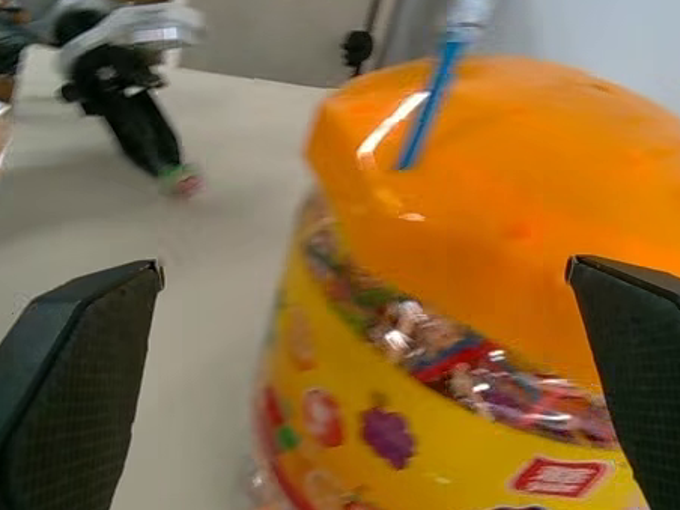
- closer to viewer pixel (634, 304) vs pixel (376, 479): pixel (634, 304)
- measured distance pixel (376, 479) to pixel (667, 426) (centimetres): 9.9
- range to pixel (426, 224) (centimetres): 13.1
